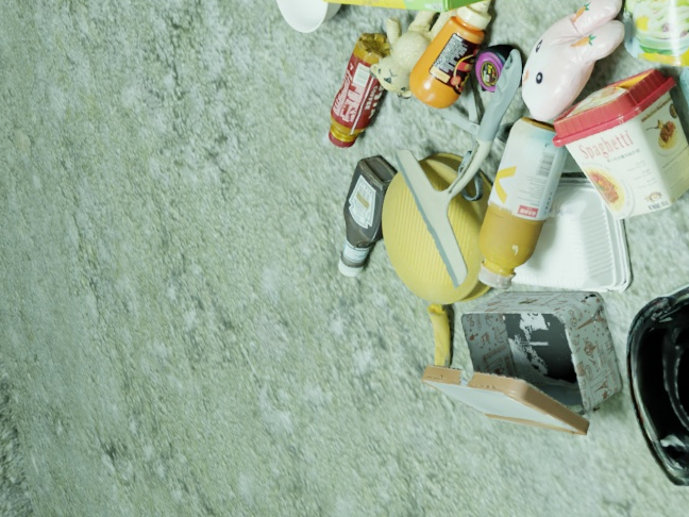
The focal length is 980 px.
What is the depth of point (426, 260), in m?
1.271
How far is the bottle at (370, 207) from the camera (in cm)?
139.8
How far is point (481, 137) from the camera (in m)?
1.189
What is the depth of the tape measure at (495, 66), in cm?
115.2
